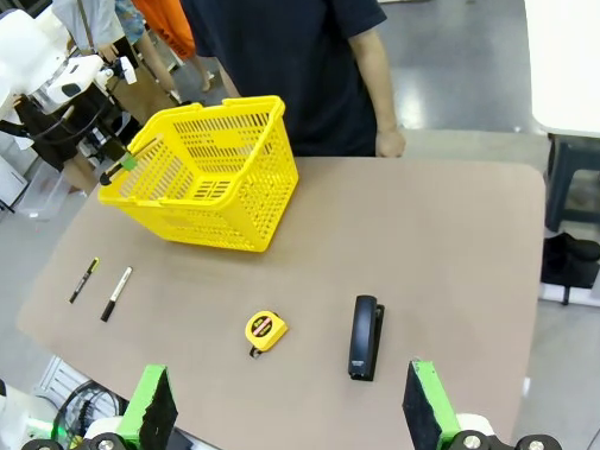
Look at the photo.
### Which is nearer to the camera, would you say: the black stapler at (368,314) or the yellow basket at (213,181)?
the black stapler

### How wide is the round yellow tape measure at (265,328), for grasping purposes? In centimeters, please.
~5.9cm

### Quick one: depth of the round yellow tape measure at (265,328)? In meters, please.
~0.678m

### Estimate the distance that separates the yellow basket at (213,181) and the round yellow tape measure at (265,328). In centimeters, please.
~43.6cm

